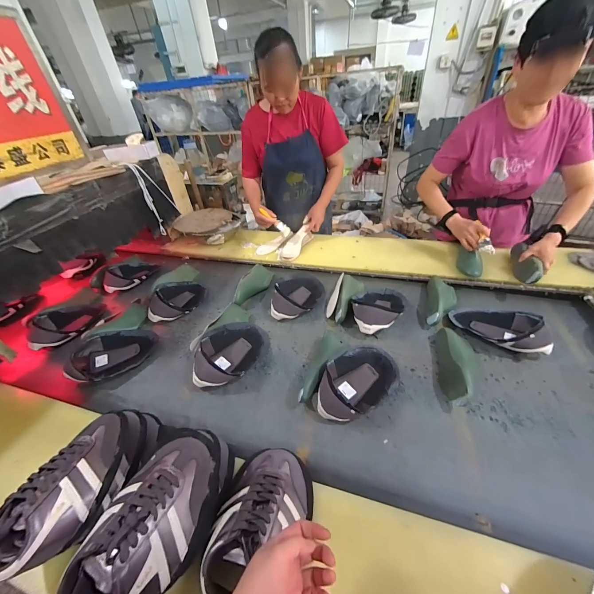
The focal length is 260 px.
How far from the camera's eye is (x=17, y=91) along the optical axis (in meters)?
0.83

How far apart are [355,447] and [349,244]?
857 mm

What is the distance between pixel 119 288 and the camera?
1.10 metres

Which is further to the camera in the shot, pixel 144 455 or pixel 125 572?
pixel 144 455

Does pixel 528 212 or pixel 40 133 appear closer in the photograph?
pixel 40 133

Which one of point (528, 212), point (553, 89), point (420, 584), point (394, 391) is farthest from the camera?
point (528, 212)

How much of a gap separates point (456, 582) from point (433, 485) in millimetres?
144

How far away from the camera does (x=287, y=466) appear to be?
1.716 feet

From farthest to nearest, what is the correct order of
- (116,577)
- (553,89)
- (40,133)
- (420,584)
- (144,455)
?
(40,133) > (553,89) > (144,455) > (420,584) > (116,577)

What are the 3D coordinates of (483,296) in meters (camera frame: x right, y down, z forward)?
(0.674, -0.001, 0.955)

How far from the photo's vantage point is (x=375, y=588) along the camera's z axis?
40.7cm

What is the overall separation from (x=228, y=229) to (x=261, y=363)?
2.422 ft

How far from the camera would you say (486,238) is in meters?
0.94

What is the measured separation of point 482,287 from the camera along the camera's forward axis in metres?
0.99

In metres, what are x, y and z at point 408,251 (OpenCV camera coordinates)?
(0.483, -0.196, 1.139)

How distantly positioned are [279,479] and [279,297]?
0.53 metres

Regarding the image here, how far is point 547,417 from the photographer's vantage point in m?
0.63

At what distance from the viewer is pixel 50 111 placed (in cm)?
92.6

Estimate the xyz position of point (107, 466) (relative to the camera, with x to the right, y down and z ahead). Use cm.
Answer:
(-34.2, 30.5, 47.7)

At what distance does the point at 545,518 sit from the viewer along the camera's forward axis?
515mm

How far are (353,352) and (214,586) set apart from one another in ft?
1.71

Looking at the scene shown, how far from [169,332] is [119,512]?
0.58 m

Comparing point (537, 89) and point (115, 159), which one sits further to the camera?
point (115, 159)
